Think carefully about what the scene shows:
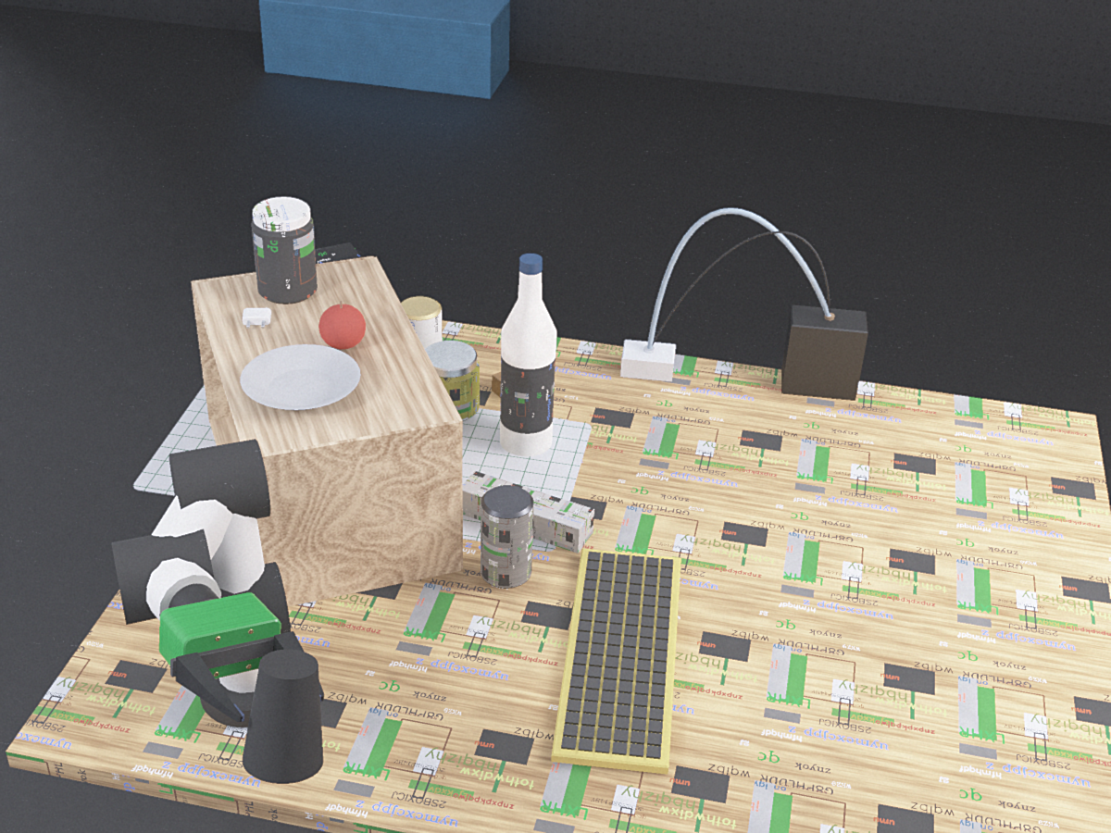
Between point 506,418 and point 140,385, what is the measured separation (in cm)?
162.7

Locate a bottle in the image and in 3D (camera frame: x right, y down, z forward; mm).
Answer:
[528, 367], at (-38, -67, 1991)

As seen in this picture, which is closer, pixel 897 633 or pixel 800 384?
pixel 897 633

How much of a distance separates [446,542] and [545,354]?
0.315m

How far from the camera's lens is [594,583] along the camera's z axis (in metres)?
1.835

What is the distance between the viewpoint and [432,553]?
1.837 m

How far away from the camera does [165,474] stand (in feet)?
6.611

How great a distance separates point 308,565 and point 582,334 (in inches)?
76.93

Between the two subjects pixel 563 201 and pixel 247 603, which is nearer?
pixel 247 603

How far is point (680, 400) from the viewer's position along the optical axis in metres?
2.211

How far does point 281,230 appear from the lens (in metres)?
1.881

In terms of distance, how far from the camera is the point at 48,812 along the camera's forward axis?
2.378 meters

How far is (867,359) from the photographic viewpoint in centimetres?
360.6

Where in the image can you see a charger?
[256,317]

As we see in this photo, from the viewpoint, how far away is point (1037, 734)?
1.672 meters

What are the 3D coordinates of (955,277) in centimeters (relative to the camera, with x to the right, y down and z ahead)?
(109.7, -38.2, 396.8)

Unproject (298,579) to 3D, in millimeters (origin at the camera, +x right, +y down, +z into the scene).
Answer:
(-317, 201, 1786)

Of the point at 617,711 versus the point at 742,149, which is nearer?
the point at 617,711

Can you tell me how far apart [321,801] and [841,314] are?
3.589ft
